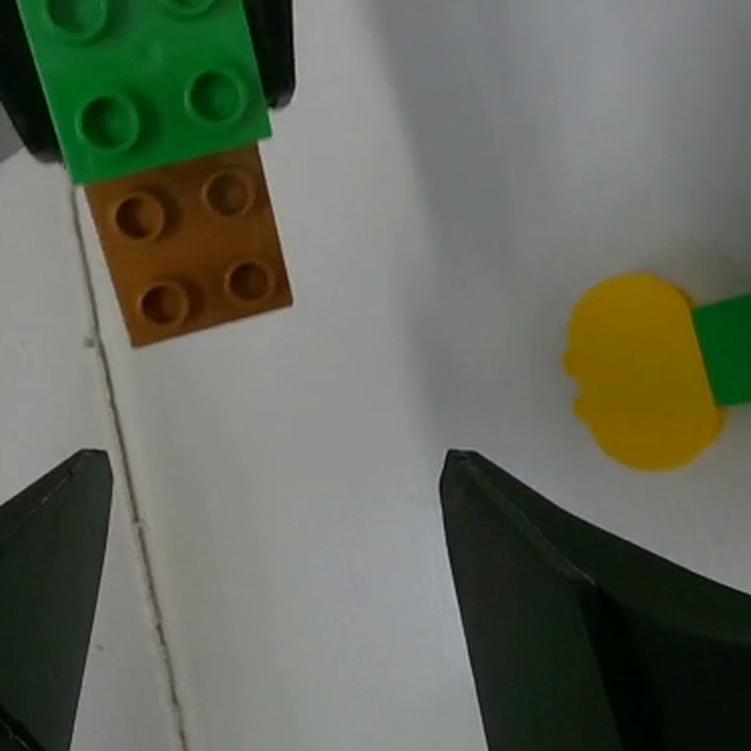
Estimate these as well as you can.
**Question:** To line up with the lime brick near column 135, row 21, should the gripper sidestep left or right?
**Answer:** left

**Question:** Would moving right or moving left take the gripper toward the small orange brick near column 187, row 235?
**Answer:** left

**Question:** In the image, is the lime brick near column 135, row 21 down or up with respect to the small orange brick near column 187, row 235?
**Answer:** up

